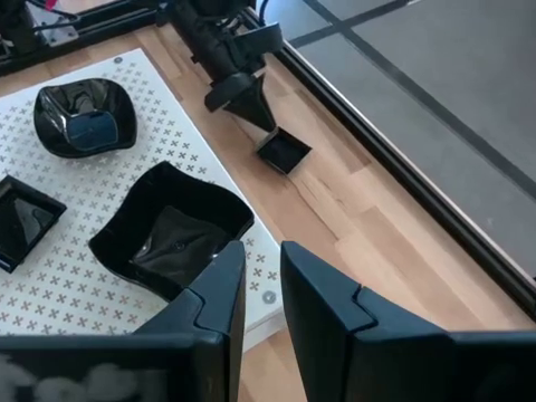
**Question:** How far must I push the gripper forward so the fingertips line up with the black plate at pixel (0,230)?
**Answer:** 158 mm

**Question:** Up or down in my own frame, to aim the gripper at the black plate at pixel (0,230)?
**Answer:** down

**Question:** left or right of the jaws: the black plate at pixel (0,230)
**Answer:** left

